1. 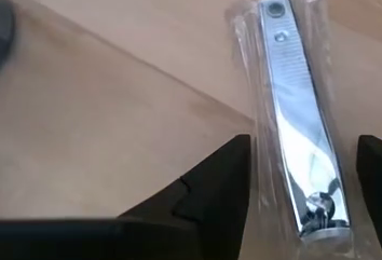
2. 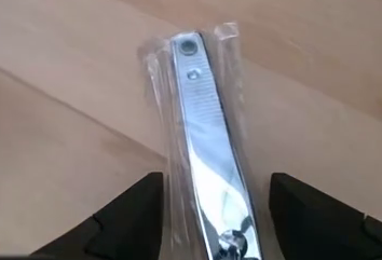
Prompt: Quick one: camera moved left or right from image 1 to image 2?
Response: right

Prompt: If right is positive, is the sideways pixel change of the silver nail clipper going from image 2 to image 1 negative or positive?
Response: positive

